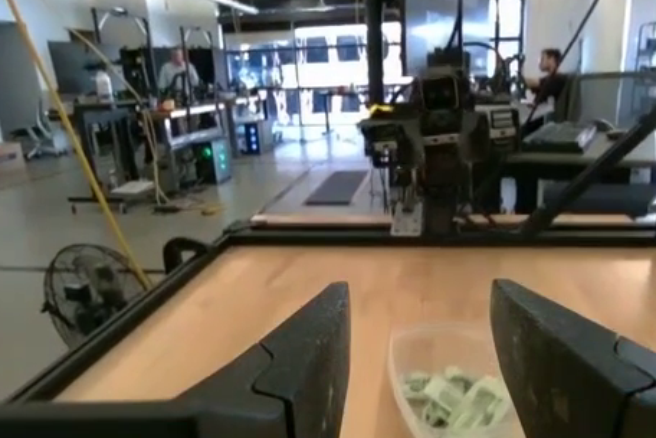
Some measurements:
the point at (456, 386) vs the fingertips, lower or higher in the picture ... lower
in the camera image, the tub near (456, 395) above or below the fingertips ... below
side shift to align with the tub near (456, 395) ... right 56 millimetres
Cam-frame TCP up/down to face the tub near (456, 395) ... down
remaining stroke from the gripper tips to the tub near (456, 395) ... 212 millimetres
